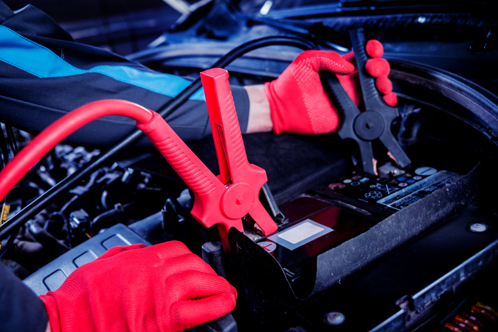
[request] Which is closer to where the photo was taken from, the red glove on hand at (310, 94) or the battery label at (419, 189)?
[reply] the battery label
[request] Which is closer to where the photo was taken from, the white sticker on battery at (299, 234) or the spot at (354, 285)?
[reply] the spot at (354, 285)
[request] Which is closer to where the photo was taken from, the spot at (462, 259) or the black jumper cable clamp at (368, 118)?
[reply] the spot at (462, 259)
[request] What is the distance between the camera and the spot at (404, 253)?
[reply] 48.0 centimeters
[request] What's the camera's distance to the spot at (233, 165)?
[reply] 48.7 centimeters
